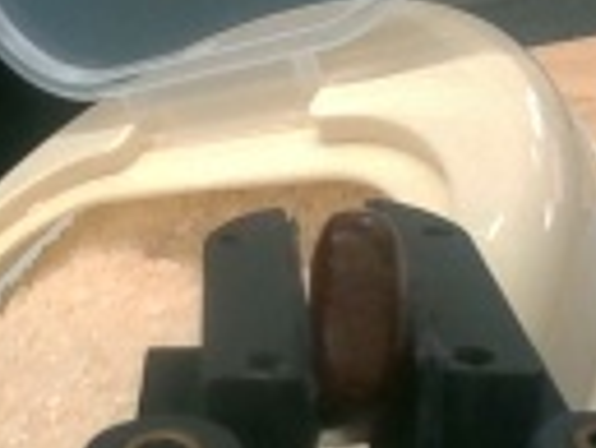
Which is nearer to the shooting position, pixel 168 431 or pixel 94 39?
pixel 168 431

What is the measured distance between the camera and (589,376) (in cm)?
15.1

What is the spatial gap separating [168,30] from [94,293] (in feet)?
0.23

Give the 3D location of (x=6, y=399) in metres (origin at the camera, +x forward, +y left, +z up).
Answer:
(0.228, 0.067, -0.041)

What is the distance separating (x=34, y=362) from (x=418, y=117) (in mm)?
111

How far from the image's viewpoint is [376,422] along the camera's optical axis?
9.0cm

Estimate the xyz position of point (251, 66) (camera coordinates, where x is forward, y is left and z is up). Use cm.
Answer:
(23.0, 1.1, 3.6)

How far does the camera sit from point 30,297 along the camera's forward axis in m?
0.26

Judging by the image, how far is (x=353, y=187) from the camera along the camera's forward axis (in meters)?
0.20

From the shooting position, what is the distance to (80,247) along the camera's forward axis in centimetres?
26.6

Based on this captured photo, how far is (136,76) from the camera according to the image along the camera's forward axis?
254 millimetres

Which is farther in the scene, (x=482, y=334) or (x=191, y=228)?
(x=191, y=228)

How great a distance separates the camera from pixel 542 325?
0.15 meters

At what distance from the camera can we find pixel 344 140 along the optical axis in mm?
207

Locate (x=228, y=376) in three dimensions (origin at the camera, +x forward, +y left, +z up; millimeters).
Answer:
(77, 5, -12)

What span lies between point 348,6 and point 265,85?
30 mm

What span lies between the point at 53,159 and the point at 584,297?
0.17 metres

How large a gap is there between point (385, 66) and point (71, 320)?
3.98 inches

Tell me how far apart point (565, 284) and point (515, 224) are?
13 millimetres

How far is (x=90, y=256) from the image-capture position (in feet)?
0.86
